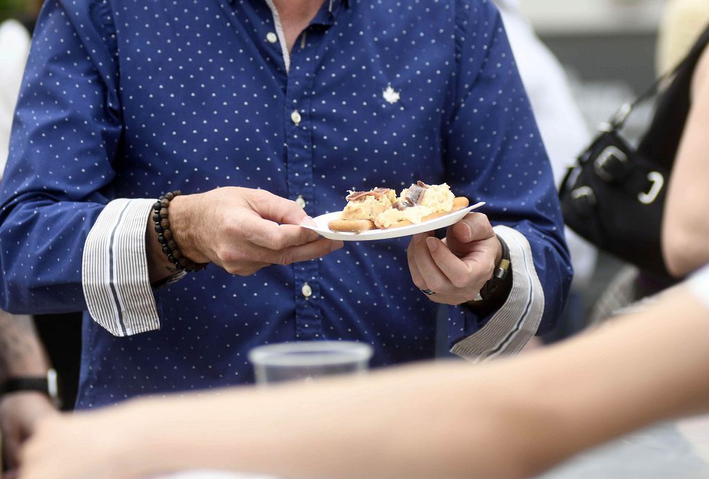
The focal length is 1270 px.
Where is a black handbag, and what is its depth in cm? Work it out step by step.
Position in the image: (618, 193)
Edge pixels: (620, 109), (620, 257)
Apparent size = 257 - 109 = 148 px
Actual size: about 20.2 cm
Depth = focal length * actual size / apparent size = 1270 * 20.2 / 148 = 173.3 cm
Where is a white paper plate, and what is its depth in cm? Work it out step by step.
Position in the image: (388, 232)
Edge pixels: (302, 227), (484, 203)
Apparent size = sqrt((484 - 302)^2 + (227 - 203)^2) = 184 px
Actual size: about 16.9 cm
Depth = focal length * actual size / apparent size = 1270 * 16.9 / 184 = 116.6 cm
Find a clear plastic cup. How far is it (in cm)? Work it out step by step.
Position in the image: (309, 360)
Edge pixels: (254, 365), (372, 354)
Apparent size = sqrt((372 - 254)^2 + (365 - 354)^2) = 119 px
Actual size: about 8.5 cm
Depth = focal length * actual size / apparent size = 1270 * 8.5 / 119 = 90.7 cm
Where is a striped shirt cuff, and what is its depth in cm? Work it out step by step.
Position in the image: (120, 269)
Edge pixels: (117, 200), (121, 334)
Apparent size = sqrt((121 - 117)^2 + (334 - 200)^2) = 134 px
Actual size: about 13.2 cm
Depth = focal length * actual size / apparent size = 1270 * 13.2 / 134 = 125.1 cm
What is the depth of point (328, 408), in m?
0.793
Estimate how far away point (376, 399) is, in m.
0.791
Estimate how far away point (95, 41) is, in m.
1.313
